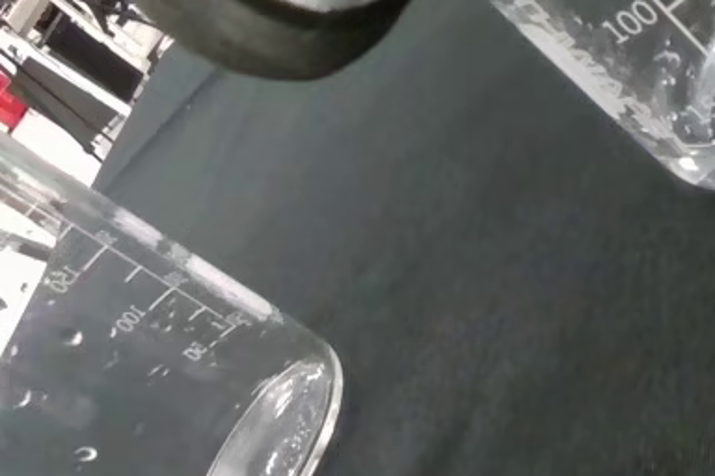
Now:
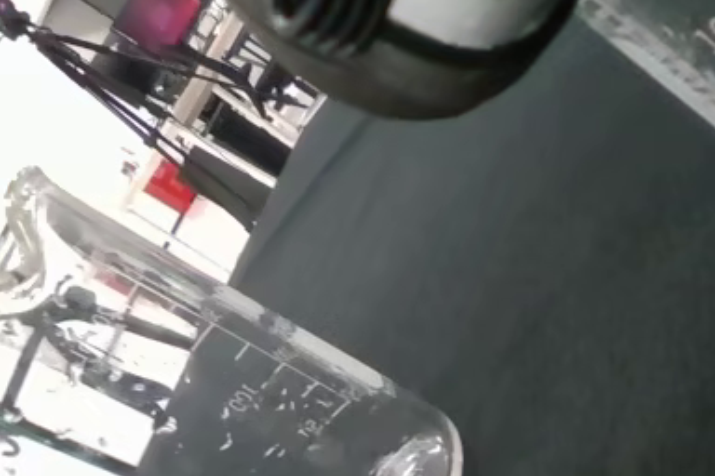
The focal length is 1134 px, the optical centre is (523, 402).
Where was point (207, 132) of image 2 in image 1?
[43, 44]
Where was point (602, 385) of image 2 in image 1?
[474, 321]
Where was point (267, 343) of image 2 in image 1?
[159, 267]
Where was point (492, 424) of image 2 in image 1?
[370, 353]
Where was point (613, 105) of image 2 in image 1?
[489, 69]
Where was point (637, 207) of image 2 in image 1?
[510, 165]
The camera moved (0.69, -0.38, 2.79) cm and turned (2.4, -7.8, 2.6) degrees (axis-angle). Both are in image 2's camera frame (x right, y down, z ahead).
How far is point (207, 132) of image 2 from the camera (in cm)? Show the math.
In image 1: (43, 44)
Lens distortion: small
Corrected for the turn = (43, 44) rotated by (-2.4, 7.8, -2.6) degrees = (207, 128)
Shift in y = 128 − 132 = -4 px, too small to triangulate
Depth ≈ 458.6 cm
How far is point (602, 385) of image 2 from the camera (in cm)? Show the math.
In image 1: (474, 321)
Lens distortion: small
Corrected for the turn = (474, 321) rotated by (-2.4, 7.8, -2.6) degrees = (626, 367)
Shift in x = 626 − 602 = 24 px
Pixels from centre = 626 − 523 = 103 px
Depth = (focal length × move right − pixels from centre × move ahead) ÷ shift = (1134 × 0.69 − 103 × 2.79) ÷ 24 = (782.46 − 287.37) ÷ 24 = 495.09 ÷ 24 = 20.6 cm
